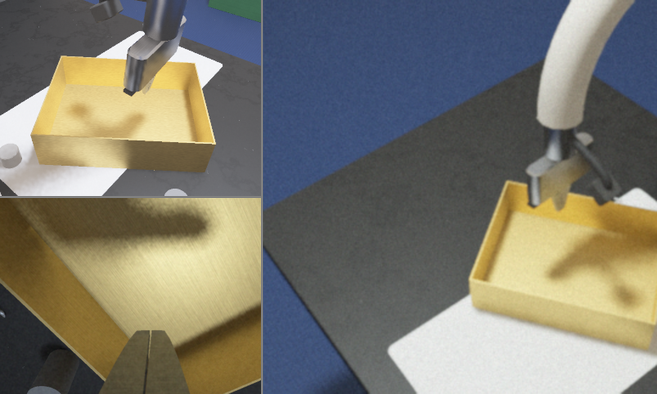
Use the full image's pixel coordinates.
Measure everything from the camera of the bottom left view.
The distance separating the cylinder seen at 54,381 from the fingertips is one hundred fifty-seven millimetres.
